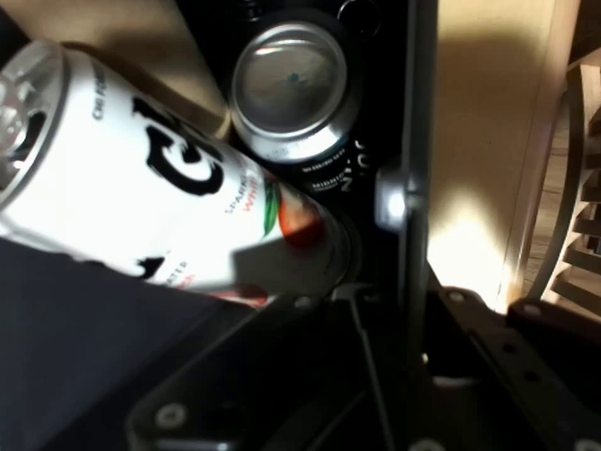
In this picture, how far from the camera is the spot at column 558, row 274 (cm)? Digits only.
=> 67.2
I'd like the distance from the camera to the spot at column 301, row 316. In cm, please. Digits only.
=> 11.6
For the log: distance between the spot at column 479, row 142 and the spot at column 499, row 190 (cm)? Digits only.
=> 5.5
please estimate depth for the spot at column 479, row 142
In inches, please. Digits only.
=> 19.3
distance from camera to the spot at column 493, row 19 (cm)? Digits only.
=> 48.2
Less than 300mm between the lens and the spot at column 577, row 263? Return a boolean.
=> false
